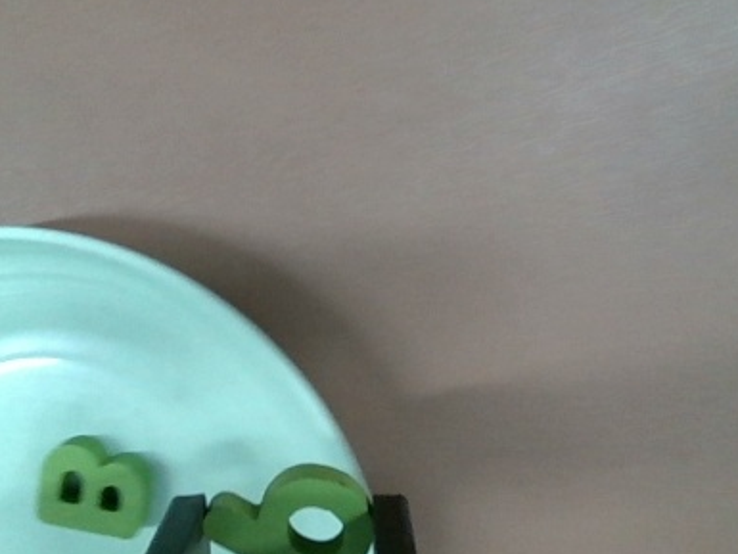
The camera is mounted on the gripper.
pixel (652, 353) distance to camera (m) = 0.211
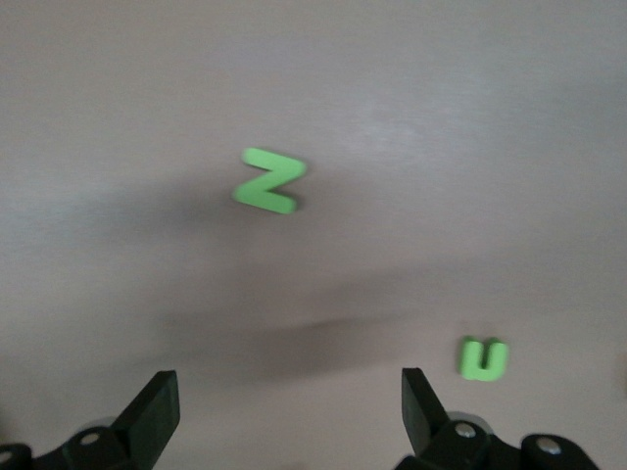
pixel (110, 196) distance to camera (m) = 0.210
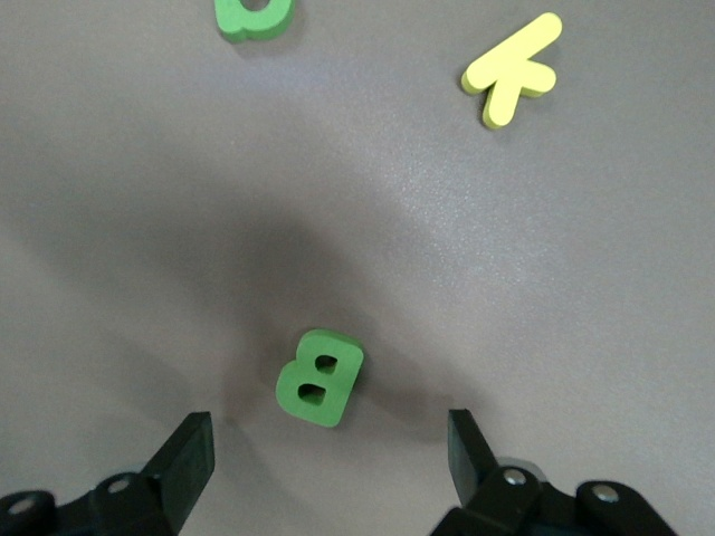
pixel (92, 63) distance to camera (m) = 0.138
